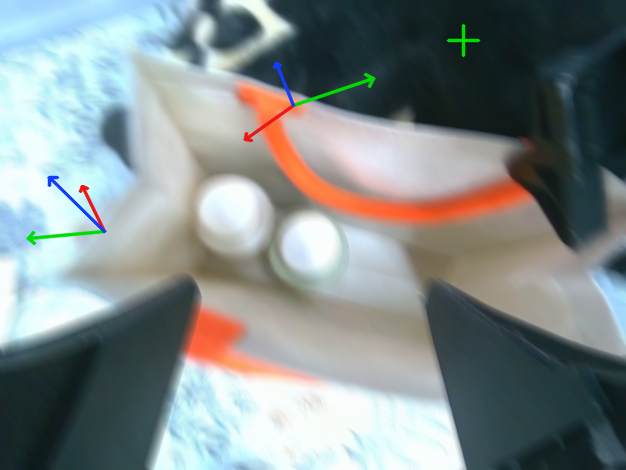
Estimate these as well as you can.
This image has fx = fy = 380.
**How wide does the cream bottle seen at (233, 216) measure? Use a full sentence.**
To fit around the cream bottle seen at (233, 216), the fingers should spread 6.0 centimeters.

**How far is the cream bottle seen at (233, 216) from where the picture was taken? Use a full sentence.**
By my estimate, the cream bottle seen at (233, 216) is 29.3 centimeters from the camera.

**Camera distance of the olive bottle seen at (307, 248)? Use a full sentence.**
Measured from the camera, the olive bottle seen at (307, 248) is 29.3 centimeters away.

